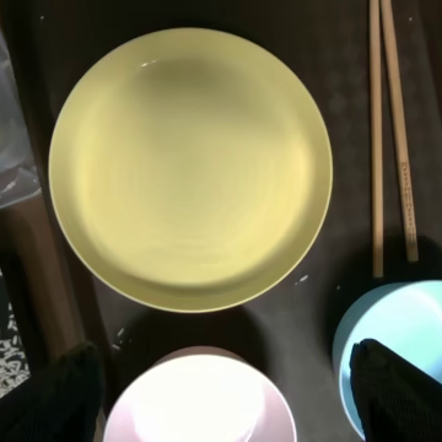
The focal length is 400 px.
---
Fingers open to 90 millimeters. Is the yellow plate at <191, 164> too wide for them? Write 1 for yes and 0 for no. 1
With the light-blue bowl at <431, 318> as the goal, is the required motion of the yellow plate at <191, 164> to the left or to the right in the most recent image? Right.
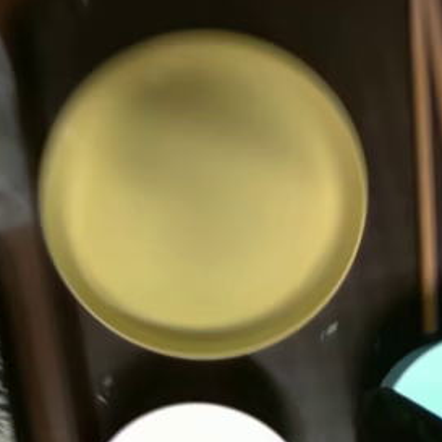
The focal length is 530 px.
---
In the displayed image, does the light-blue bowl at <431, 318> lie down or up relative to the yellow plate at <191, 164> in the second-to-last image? Down.
